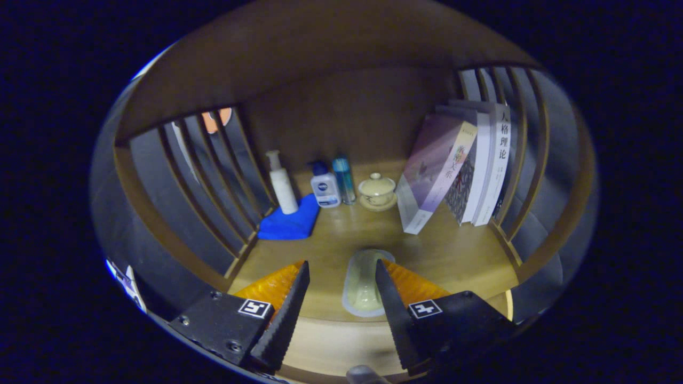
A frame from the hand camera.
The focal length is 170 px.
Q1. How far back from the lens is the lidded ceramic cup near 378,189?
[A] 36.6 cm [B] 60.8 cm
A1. A

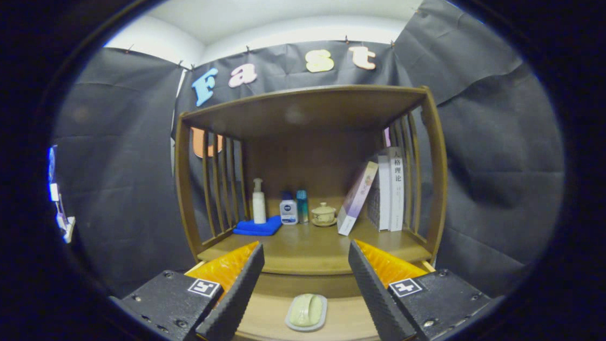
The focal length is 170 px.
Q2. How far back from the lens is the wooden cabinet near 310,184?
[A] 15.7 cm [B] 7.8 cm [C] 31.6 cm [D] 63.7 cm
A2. D

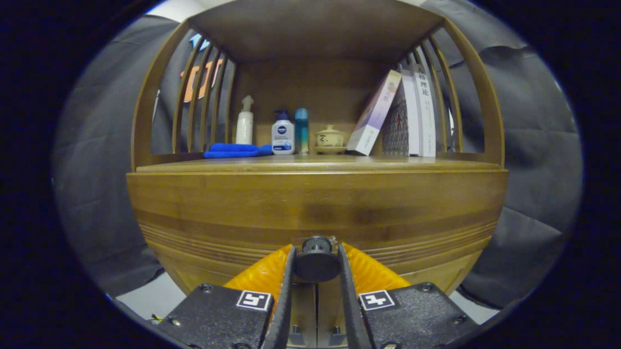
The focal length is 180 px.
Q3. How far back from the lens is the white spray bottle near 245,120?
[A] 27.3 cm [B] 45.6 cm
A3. B

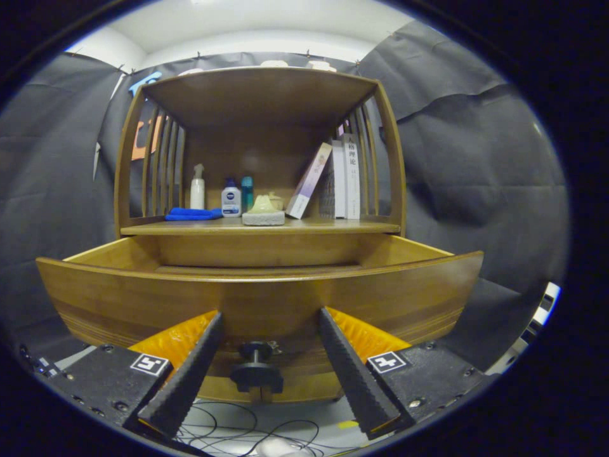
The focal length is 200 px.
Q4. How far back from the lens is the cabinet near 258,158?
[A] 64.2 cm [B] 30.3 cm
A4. A

